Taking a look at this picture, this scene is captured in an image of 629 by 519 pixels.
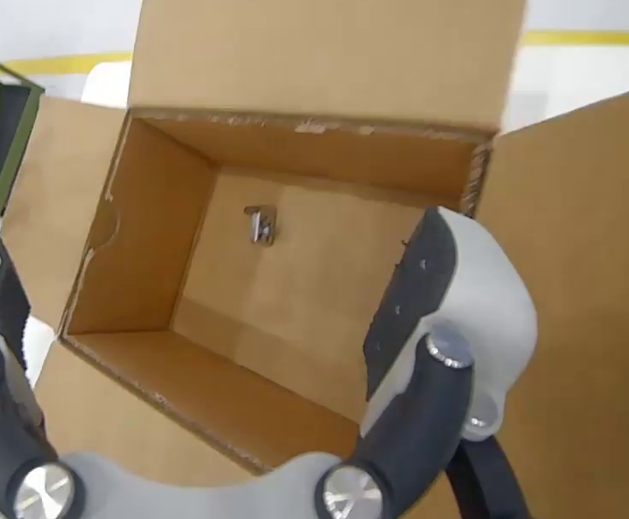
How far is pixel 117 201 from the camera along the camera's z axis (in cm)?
36.5

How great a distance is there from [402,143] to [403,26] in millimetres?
72

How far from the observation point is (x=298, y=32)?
0.278 m

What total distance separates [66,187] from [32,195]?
48 mm

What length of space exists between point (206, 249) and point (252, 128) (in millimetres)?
208

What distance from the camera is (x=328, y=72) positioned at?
27.1 cm

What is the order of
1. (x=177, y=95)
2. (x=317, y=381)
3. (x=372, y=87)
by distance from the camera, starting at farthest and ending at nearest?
(x=317, y=381) > (x=177, y=95) > (x=372, y=87)

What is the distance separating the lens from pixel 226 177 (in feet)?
1.593

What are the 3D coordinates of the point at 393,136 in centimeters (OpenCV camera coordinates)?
(4.9, -7.8, 26.7)

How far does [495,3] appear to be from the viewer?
0.750 ft

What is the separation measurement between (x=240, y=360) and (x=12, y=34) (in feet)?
8.510

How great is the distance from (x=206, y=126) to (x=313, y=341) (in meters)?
0.236

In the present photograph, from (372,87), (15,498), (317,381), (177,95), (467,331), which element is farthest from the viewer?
(317,381)

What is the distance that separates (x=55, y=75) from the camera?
1.660 metres

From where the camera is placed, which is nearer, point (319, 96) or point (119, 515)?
point (119, 515)

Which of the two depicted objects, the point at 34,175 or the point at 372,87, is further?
the point at 34,175

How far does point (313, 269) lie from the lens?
1.431 feet

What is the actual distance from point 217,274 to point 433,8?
345 mm

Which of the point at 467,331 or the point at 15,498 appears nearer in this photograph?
the point at 15,498

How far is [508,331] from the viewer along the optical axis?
0.289 feet

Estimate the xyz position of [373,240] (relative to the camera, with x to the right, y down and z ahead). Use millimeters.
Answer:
(53, -19, 416)

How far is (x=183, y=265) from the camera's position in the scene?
0.481 metres

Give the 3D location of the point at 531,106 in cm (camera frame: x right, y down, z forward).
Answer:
(19.4, -13.8, 39.4)
